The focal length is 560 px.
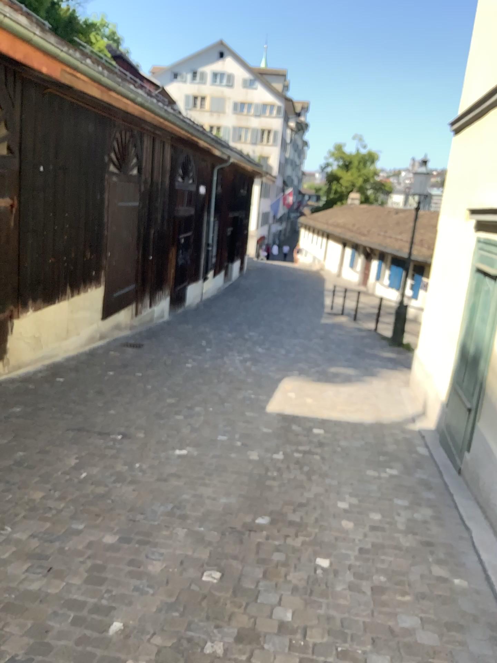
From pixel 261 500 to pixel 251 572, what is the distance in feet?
3.08

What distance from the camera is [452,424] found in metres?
4.80

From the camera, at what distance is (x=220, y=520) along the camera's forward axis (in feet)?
11.0

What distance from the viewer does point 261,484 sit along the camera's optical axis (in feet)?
13.1

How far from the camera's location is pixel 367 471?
4.41 meters

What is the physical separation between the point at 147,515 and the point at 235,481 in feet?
2.79

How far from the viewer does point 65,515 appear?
3248mm

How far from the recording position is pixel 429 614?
2.58 metres

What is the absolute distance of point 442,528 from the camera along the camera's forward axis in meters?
3.50

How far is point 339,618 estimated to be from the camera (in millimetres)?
2473

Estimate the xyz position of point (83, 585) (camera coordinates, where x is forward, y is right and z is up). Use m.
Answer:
(2.56, -0.77, -1.18)

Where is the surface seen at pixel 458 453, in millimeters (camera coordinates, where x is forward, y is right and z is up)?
(4539, 1698, -1006)

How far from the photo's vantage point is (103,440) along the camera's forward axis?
4613 millimetres

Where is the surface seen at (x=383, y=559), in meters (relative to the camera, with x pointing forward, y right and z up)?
(3.06, 0.73, -1.26)

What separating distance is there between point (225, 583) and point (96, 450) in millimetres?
2016
